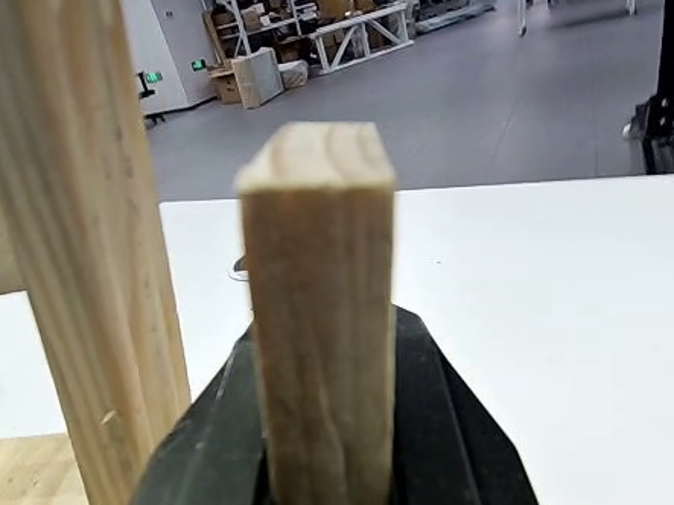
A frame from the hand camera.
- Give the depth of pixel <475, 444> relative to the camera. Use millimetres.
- 60mm from the camera.
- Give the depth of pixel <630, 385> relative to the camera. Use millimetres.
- 191mm from the camera.
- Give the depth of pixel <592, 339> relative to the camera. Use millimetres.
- 216mm from the camera.
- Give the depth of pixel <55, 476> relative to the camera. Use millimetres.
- 199mm from the camera.
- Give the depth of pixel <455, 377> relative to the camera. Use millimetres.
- 68mm from the camera.
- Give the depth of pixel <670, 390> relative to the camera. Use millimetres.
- 185mm from the camera.
